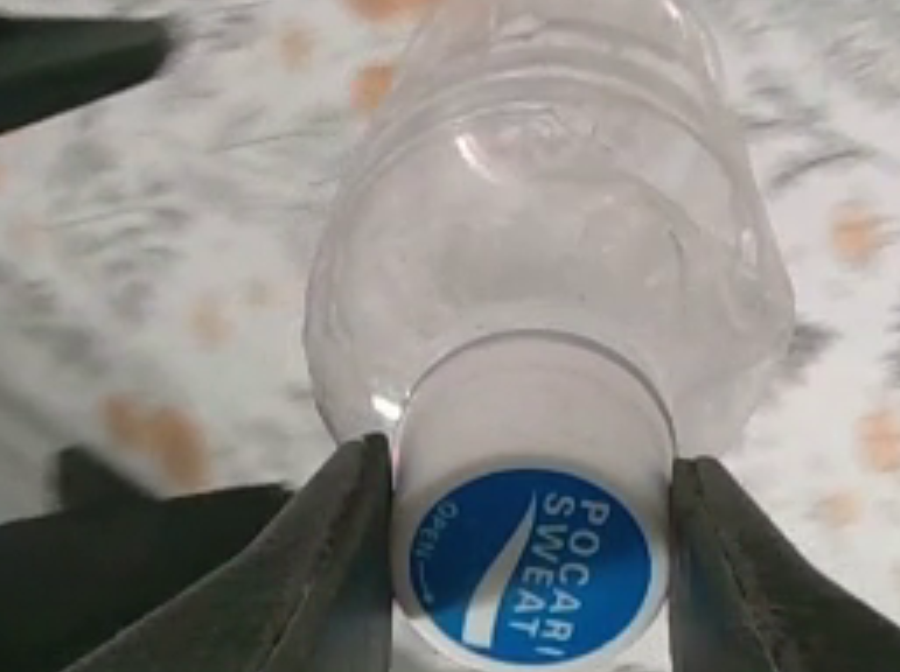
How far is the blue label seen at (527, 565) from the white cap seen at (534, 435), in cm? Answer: 1.3 cm.
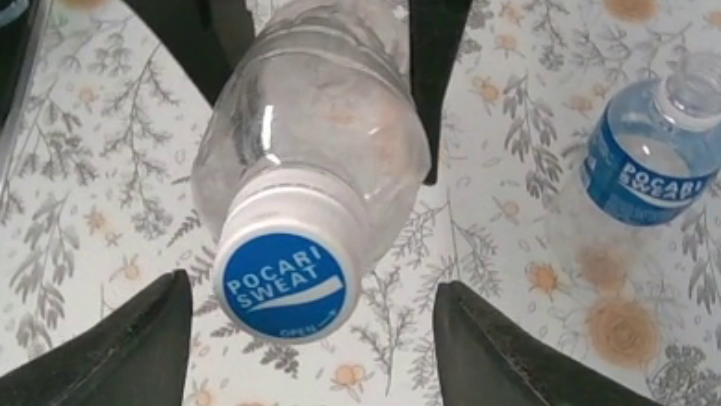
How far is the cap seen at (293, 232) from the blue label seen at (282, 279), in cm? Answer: 1.1 cm.
